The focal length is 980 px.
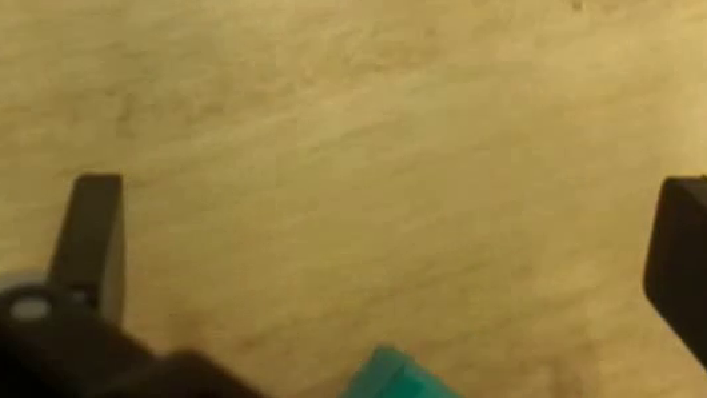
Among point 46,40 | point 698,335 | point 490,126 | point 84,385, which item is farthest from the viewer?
point 490,126

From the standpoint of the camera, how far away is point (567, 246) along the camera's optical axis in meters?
0.247

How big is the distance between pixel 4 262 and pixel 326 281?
7.6cm

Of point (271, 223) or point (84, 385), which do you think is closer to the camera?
point (84, 385)

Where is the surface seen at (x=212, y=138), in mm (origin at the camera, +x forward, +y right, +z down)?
(229, -33, -14)

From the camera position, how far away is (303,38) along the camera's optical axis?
0.231 m

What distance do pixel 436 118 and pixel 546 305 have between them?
0.173ft

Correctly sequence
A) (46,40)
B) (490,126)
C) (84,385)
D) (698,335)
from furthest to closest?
1. (490,126)
2. (46,40)
3. (698,335)
4. (84,385)

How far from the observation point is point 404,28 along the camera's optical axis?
0.771ft

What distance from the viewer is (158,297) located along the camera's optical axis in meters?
0.230

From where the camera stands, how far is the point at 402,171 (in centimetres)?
23.8

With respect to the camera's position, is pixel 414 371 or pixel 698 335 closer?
pixel 698 335

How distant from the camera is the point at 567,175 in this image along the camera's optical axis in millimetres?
245

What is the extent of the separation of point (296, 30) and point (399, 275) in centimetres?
6.4

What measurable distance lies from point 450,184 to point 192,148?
0.062 m

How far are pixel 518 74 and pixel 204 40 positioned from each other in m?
0.076

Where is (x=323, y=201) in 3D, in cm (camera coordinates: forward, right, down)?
(23.5, -0.7, 0.0)

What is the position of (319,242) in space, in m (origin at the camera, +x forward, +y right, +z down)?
(0.236, -0.008, 0.010)

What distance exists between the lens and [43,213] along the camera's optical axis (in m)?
0.223

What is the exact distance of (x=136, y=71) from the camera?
224 millimetres

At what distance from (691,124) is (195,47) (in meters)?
0.121

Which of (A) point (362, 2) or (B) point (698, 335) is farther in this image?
(A) point (362, 2)

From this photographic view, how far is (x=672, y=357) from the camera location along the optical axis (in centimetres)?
25.5
